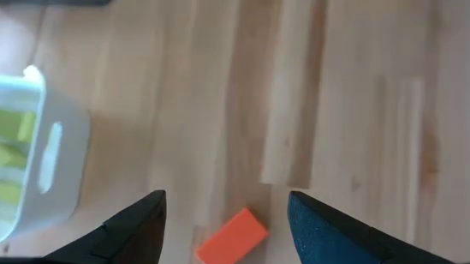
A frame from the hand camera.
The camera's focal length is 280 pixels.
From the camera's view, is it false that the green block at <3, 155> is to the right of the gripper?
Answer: Yes
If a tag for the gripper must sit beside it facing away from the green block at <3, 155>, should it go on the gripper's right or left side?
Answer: Right
